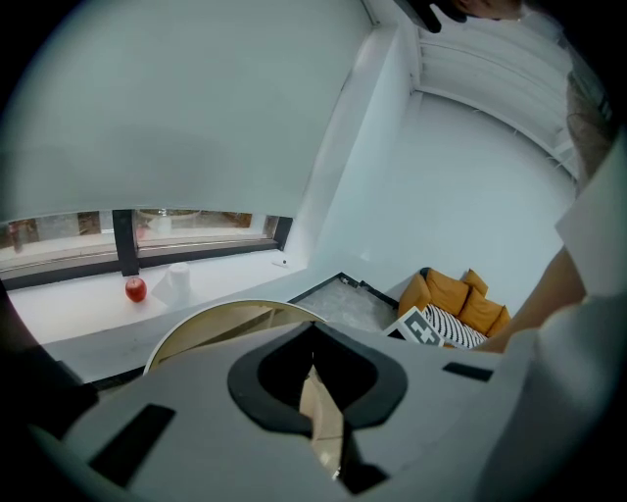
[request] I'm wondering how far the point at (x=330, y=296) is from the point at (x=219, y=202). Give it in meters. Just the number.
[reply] 1.26
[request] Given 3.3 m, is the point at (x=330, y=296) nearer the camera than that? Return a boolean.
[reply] true
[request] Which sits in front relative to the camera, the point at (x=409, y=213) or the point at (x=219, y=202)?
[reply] point at (x=219, y=202)
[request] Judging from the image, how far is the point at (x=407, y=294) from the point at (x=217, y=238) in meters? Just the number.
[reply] 1.71
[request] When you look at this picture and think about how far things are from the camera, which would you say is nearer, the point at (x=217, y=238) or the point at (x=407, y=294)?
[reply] point at (x=217, y=238)
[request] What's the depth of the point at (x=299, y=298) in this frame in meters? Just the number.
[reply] 1.20
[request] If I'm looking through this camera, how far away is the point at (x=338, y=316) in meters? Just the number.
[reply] 1.22
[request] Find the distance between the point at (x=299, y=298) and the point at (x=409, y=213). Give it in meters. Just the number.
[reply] 1.44
